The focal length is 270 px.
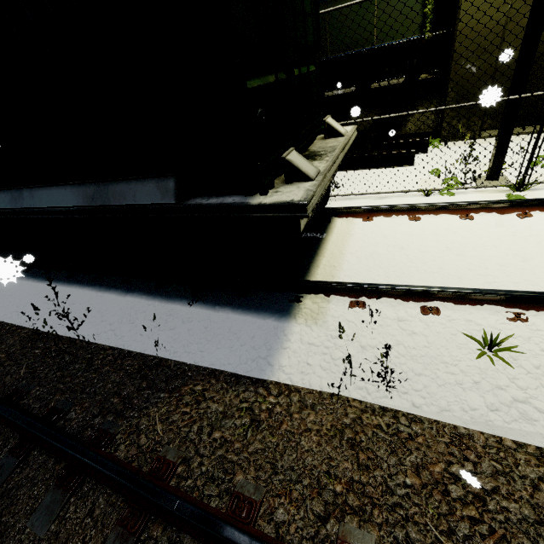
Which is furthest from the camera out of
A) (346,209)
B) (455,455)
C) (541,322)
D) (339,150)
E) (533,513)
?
(346,209)

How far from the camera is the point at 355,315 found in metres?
2.98

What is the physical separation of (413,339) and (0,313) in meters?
6.30

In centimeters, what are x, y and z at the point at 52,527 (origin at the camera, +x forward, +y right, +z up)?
(198, -159, -185)

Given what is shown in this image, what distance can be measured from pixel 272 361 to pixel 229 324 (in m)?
0.76

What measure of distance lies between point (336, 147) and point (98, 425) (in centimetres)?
393

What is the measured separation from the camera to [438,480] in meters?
1.83

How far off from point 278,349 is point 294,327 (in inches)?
11.7

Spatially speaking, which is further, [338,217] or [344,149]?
[338,217]

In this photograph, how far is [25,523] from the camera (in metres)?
2.03

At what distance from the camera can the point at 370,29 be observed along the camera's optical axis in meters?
8.72

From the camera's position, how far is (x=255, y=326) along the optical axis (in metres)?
3.18

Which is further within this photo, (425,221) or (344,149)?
(425,221)

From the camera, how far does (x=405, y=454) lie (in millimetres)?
1995

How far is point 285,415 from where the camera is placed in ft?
7.80

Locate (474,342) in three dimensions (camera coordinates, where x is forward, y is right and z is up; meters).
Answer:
(2.50, 1.85, -0.64)

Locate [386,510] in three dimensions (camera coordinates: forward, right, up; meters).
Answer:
(1.73, 0.72, -1.51)

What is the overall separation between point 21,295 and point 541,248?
7915mm

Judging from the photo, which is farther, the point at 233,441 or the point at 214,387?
the point at 214,387

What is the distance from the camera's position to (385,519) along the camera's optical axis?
1.69 m

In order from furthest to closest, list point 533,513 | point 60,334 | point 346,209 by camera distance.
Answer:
point 346,209, point 60,334, point 533,513

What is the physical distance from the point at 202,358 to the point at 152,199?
5.94 feet

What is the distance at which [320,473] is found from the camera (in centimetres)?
195
